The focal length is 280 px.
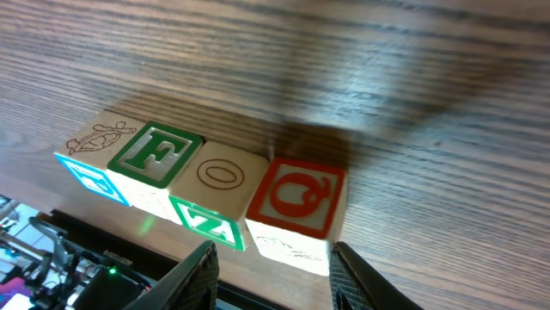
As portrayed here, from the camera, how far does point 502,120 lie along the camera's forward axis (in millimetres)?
68

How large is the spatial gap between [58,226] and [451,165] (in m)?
0.475

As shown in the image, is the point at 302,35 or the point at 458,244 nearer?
the point at 302,35

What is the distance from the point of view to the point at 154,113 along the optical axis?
12.2 centimetres

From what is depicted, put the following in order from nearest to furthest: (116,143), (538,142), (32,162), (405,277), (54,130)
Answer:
(538,142) < (116,143) < (405,277) < (54,130) < (32,162)

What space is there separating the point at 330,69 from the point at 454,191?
0.058m

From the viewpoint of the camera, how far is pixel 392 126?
0.266 feet

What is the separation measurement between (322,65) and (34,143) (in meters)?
0.245

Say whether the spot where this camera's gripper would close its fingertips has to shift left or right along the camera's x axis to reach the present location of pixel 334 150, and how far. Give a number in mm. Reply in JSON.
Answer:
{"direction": "right", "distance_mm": 22}

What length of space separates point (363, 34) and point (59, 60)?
12.7 centimetres

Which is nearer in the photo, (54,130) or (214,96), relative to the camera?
(214,96)

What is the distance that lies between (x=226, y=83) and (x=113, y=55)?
47 mm

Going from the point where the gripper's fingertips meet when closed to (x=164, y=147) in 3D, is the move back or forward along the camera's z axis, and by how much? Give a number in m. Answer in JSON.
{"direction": "forward", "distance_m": 0.023}

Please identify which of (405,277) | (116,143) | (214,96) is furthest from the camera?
(405,277)

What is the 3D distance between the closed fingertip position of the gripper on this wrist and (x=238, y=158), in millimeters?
41

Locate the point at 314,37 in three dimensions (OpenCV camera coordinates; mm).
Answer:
(11, -29, 70)

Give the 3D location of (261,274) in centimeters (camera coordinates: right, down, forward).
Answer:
(-0.9, 10.5, 24.3)

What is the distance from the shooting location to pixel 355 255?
80mm

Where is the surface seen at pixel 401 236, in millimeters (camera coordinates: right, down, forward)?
(56, 36, 121)

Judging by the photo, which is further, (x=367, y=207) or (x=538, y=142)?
(x=367, y=207)

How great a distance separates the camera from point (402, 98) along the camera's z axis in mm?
73

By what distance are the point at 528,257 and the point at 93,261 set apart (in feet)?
1.440

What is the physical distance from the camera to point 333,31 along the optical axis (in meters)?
0.067

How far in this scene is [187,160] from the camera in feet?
0.372

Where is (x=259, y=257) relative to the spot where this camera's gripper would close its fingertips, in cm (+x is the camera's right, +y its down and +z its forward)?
(-1.0, 4.4, 11.9)

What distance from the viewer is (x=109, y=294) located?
0.336m

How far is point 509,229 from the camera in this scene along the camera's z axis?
94 mm
